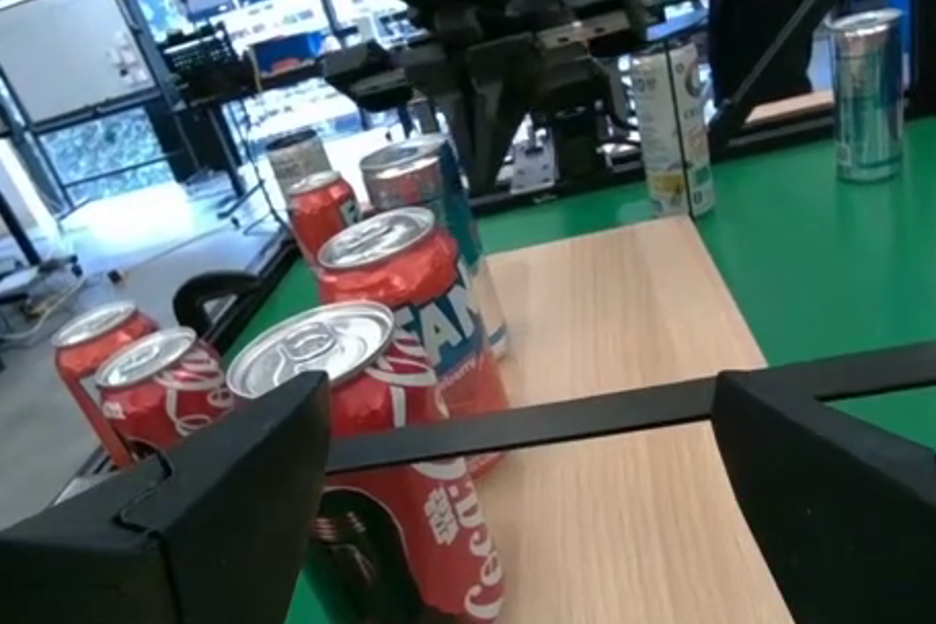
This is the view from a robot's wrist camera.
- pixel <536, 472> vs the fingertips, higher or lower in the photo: Lower.
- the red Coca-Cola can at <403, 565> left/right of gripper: Left.
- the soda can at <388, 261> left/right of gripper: Left.
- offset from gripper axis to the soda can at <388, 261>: Left 4.0 cm; down 2.7 cm.
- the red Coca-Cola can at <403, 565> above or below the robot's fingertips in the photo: Below.
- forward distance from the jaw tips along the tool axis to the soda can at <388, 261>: 15.8 cm.
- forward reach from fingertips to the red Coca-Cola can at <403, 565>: 6.9 cm.
